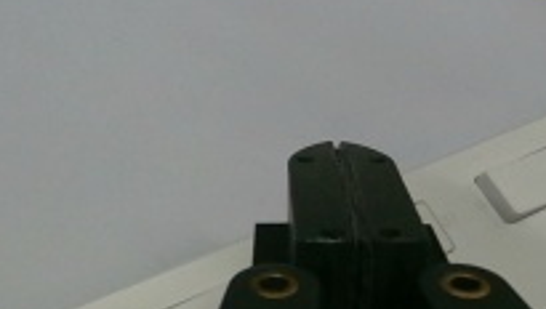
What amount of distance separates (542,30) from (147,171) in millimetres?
145

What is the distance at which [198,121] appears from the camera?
0.178m

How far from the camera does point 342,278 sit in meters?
0.077

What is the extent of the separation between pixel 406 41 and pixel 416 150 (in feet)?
0.149

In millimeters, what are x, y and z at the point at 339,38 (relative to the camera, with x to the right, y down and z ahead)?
(23, -40, 198)

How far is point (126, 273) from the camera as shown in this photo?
5.92 inches

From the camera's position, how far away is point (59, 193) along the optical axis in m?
0.163

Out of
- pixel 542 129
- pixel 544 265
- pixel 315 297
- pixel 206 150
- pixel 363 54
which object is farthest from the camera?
pixel 363 54

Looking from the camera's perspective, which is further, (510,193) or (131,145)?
(131,145)

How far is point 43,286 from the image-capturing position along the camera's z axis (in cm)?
14.8

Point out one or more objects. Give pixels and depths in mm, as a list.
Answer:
- rocker switch [536, 182]: 138 mm

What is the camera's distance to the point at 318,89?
0.609 ft

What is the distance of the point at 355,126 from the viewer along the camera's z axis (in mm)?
178

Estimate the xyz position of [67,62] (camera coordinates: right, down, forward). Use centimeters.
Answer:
(-6.7, -3.0, 19.0)

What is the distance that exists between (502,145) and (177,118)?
0.307 feet

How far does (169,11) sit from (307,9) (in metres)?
0.049

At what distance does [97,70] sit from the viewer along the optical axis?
0.188m

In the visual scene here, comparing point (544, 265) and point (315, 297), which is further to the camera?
point (544, 265)
